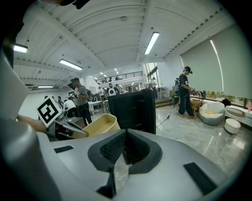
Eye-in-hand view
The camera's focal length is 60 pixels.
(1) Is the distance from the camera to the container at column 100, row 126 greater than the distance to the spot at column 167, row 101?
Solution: Nope
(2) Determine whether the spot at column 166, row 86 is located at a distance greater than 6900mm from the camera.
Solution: Nope
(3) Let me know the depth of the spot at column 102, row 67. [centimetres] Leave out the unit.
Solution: 301
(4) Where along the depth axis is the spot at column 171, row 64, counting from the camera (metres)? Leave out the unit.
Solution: 2.60
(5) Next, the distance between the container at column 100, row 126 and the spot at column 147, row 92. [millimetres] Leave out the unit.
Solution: 456
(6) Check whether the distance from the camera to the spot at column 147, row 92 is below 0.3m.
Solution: Nope
